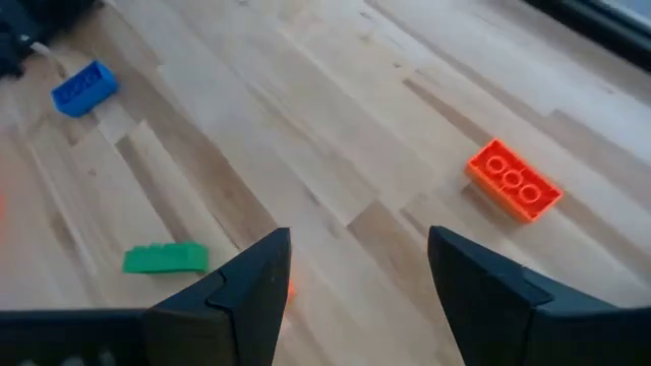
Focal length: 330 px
Query: how long the green block seen at x=175, y=257 is? Answer in a sentence.
Result: Measured along its longest side, the green block seen at x=175, y=257 is about 2.8 inches.
Query: the blue block seen at x=84, y=90, width
Answer in a sentence.
Result: The real width of the blue block seen at x=84, y=90 is roughly 1.6 inches.
Query: Need depth of the green block seen at x=175, y=257 from the camera. Answer in a sentence.
Result: The picture puts the green block seen at x=175, y=257 at a depth of 11.4 inches.
Query: what depth is the blue block seen at x=84, y=90 at
Answer in a sentence.
Result: The camera is separated from the blue block seen at x=84, y=90 by 14.8 inches.
